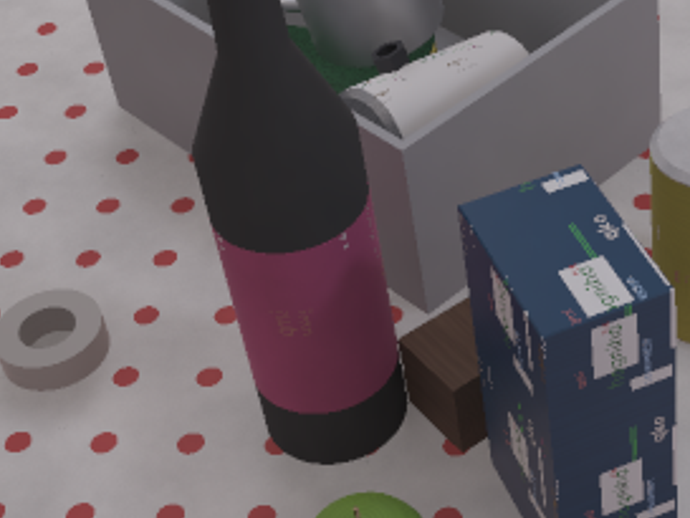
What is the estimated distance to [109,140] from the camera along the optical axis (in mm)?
1069

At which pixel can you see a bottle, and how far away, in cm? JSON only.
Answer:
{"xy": [291, 213], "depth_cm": 72.5}

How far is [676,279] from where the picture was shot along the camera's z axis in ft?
2.731

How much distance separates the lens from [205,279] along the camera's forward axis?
3.147 ft

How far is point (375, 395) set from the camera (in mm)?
821

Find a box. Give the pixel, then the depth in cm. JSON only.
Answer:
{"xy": [575, 372], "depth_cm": 66.1}

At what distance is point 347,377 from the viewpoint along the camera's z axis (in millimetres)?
802

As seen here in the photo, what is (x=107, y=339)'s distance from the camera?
3.041 ft

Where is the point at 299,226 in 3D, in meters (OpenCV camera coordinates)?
(-0.020, -0.015, 0.731)

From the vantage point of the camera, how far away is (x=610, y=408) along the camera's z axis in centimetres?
68.3

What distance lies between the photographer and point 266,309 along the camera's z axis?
2.526 ft

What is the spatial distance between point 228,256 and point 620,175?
310 millimetres

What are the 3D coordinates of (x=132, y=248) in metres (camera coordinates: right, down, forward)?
(-0.126, -0.006, 0.988)
